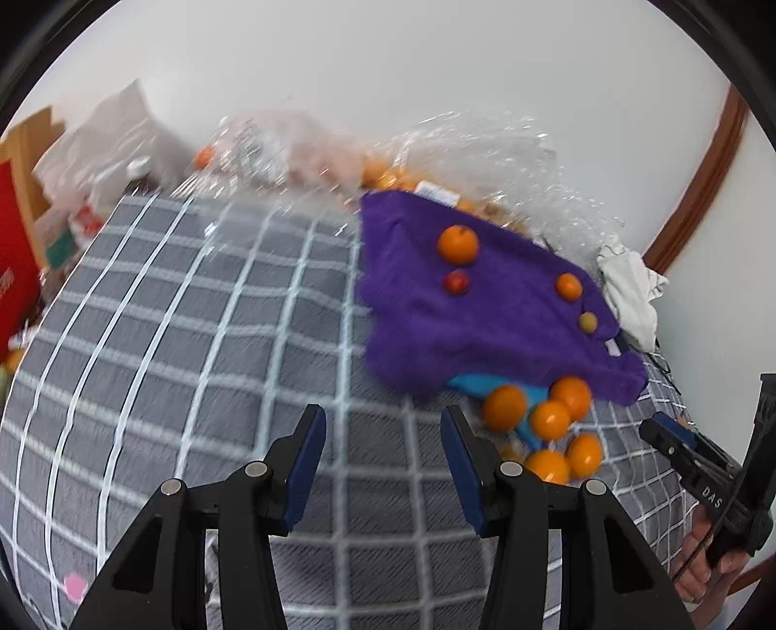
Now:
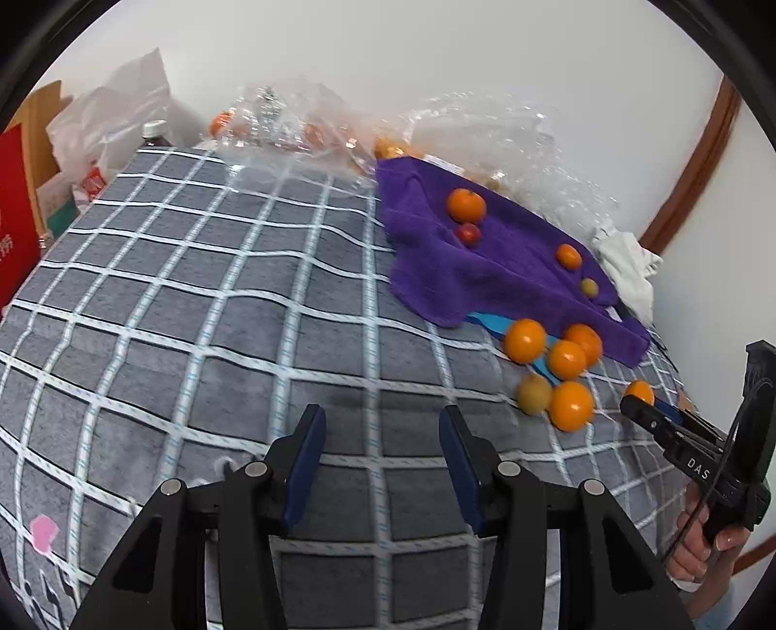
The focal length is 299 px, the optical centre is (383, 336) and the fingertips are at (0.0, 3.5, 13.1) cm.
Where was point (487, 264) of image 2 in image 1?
[465, 335]
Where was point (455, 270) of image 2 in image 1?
[428, 347]
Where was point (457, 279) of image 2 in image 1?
[431, 356]
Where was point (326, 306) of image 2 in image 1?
[300, 386]
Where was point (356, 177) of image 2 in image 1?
[342, 218]
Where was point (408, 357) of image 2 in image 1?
[376, 443]
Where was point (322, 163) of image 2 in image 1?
[307, 203]
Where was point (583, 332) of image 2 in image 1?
[571, 385]
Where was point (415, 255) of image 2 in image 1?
[391, 325]
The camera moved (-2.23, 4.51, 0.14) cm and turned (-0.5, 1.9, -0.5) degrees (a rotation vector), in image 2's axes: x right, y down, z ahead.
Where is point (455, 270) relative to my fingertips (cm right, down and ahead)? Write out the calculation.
In image 1: (428, 347)
Lens distortion: small
Without the rotation = (428, 347) rotated by (0.5, -1.9, 0.5) degrees = (418, 345)
Shift in y = 345 - 270 = 75 px
Pixels from centre = 345 - 336 = 9 px
Depth = (focal length · move down - pixels from centre · move ahead) / shift = (299 · 4.51 - 9 · 0.14) / 75 = (1348.49 - 1.26) / 75 = 1347.23 / 75 = 18.0 cm
Right of the camera ≈ 4.5 cm
Down from the camera ≈ -4.1 cm
From the fingertips = (right, down, depth) - fingertips = (4.5, -4.1, 18.0) - (0.0, 3.5, 13.1) = (4.5, -7.6, 4.9) cm
Would closing now pinch that exact spot? no
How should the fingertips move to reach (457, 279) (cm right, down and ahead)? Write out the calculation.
In image 1: (431, 356)
Lens distortion: small
Without the rotation = (431, 356) rotated by (0.5, -1.9, 0.5) degrees = (421, 354)
Shift in y = 354 - 279 = 75 px
Pixels from centre = 354 - 336 = 18 px
Depth = (focal length · move down - pixels from centre · move ahead) / shift = (299 · 4.51 - 18 · 0.14) / 75 = (1348.49 - 2.52) / 75 = 1345.97 / 75 = 17.9 cm
Right of the camera ≈ 4.6 cm
Down from the camera ≈ -3.5 cm
From the fingertips = (right, down, depth) - fingertips = (4.6, -3.5, 17.9) - (0.0, 3.5, 13.1) = (4.6, -7.0, 4.8) cm
Would closing now pinch that exact spot? no
